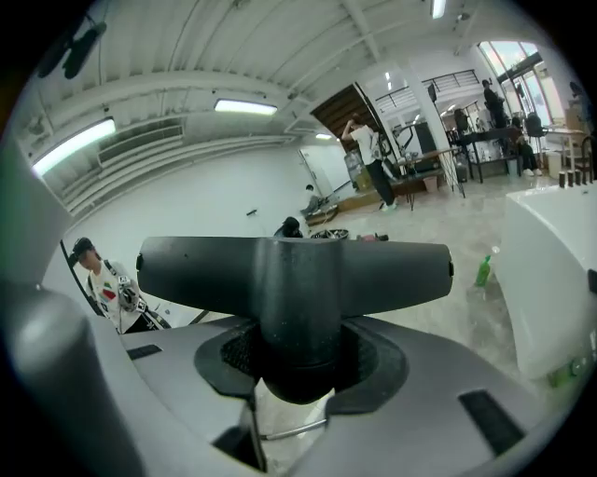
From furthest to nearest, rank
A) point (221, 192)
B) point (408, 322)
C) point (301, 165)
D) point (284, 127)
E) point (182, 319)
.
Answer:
point (301, 165)
point (284, 127)
point (221, 192)
point (182, 319)
point (408, 322)

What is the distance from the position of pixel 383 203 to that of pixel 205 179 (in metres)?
3.354

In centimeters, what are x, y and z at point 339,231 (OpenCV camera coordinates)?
(55.9, -9.7, 212.6)

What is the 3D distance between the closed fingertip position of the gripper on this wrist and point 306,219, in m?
3.719

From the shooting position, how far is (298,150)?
410.9cm

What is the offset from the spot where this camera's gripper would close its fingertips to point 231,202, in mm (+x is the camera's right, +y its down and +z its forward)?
(-1382, -745, 2454)

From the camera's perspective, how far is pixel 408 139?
2100mm

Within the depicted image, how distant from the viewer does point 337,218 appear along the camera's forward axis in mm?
3112

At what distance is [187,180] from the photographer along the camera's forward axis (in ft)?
6.533

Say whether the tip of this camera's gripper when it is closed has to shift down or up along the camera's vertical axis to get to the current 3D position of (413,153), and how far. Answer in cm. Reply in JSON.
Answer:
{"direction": "up", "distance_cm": 122.6}

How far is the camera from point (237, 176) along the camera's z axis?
105.54 inches

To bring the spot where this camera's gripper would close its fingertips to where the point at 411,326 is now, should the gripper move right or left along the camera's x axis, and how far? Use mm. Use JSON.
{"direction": "right", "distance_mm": 650}

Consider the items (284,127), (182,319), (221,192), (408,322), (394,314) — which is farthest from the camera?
(284,127)

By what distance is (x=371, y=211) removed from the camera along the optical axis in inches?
98.65

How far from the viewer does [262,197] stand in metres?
3.063

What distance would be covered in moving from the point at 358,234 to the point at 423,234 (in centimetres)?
89.9

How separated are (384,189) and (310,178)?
9.149 ft

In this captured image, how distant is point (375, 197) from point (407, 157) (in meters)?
1.231

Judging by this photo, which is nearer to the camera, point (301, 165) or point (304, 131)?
point (304, 131)

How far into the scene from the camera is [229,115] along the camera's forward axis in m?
1.829

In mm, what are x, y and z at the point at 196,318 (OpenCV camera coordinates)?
(-1795, 1360, 1862)

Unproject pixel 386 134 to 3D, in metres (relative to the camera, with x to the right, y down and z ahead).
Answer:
(1.770, -2.182, 2.323)

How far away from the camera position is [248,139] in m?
2.471

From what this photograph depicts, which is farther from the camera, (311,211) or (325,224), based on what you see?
(311,211)

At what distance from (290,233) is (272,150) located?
2.883m

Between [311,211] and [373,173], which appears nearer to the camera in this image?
[373,173]

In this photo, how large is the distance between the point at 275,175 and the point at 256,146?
845mm
